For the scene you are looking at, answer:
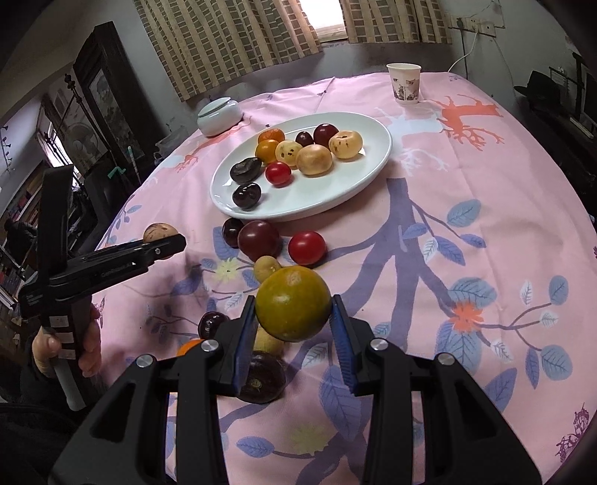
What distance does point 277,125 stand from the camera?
37.6cm

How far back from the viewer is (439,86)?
38.4cm

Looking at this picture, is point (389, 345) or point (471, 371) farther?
point (471, 371)

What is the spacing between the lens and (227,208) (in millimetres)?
259

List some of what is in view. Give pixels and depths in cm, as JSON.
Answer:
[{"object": "yellow-green citrus fruit", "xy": [293, 304], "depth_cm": 10.3}, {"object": "striped fruit", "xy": [159, 231], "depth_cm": 20.1}]

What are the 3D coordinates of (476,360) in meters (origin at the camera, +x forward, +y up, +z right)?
(0.104, -0.079, 0.123)

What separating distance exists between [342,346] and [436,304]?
105 millimetres

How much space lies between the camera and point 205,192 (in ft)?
1.21

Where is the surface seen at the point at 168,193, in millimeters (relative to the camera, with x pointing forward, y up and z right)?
(427, 106, -270)

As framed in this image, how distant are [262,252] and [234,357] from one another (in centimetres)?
14.5

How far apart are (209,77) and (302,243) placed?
134.8 centimetres

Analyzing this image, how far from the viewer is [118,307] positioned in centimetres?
25.8

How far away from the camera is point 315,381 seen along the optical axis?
143mm

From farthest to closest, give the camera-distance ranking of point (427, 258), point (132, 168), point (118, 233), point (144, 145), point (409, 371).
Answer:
point (132, 168) → point (144, 145) → point (118, 233) → point (427, 258) → point (409, 371)

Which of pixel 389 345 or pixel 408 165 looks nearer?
pixel 389 345

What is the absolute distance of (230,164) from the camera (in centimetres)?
34.6

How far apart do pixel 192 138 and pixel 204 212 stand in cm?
46.0

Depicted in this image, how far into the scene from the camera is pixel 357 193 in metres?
0.22
